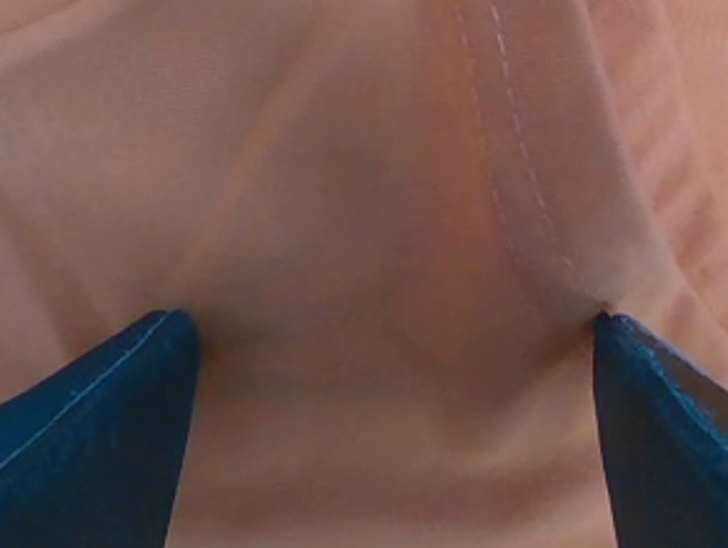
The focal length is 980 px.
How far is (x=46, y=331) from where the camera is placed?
0.498 feet

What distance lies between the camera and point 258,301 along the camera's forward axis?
15.2 centimetres

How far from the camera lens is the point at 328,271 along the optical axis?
0.150 metres

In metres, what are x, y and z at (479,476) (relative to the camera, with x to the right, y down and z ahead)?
(0.019, 0.033, 0.165)

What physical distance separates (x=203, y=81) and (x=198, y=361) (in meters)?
0.045

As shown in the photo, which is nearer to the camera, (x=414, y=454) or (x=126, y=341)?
(x=126, y=341)

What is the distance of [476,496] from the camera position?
0.167 metres

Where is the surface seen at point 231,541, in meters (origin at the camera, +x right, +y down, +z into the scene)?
(-0.022, 0.044, 0.168)

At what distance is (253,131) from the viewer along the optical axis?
0.460 ft

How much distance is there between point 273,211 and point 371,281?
19mm

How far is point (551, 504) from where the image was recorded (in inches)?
6.56

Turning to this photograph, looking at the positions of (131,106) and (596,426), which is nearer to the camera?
(131,106)

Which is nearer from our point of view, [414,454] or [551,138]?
[551,138]

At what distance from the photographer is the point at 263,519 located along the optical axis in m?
0.167

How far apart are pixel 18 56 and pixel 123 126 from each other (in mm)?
17

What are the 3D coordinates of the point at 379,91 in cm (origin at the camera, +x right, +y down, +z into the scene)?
(0.2, -2.6, 14.0)

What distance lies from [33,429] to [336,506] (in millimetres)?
75

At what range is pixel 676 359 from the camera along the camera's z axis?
121mm

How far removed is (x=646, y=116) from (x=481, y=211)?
0.095ft

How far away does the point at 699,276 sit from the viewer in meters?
0.155

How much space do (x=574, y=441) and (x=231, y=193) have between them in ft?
0.226
